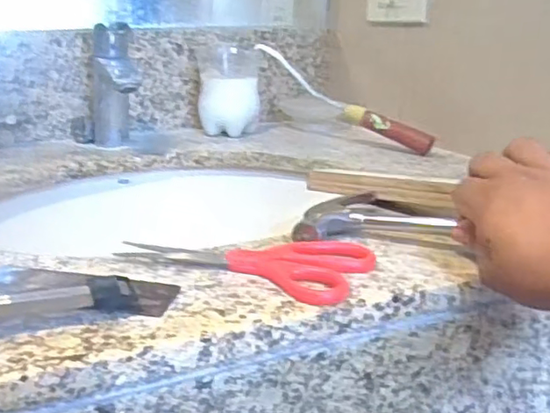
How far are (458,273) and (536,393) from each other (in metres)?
0.145

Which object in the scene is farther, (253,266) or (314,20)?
(314,20)

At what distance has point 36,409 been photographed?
0.962ft

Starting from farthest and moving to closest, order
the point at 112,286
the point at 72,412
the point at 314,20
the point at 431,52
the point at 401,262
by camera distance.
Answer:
the point at 314,20, the point at 431,52, the point at 401,262, the point at 112,286, the point at 72,412

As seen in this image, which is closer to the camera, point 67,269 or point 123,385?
point 123,385

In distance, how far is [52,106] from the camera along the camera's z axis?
79.7 cm

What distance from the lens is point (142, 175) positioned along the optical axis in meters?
0.744

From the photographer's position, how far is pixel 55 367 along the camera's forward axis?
29.2cm

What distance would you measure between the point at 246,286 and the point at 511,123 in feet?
1.586

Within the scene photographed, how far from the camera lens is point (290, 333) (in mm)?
354

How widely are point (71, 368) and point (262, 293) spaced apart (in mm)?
130

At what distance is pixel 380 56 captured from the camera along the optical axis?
923 mm

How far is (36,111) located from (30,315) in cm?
53.7

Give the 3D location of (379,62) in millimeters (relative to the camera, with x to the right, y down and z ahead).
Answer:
(158, -221, 926)

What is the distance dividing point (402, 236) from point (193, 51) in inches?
20.35

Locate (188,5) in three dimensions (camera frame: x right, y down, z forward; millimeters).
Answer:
(-252, -579, 1683)

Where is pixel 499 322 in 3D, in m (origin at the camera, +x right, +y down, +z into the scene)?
(0.158, 0.082, 0.441)

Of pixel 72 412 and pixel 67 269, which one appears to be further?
pixel 67 269

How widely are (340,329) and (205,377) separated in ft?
0.294

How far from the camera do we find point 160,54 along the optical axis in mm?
853

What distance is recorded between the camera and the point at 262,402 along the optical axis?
361 millimetres

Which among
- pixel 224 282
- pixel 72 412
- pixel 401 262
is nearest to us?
pixel 72 412

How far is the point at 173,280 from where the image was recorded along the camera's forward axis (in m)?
0.392
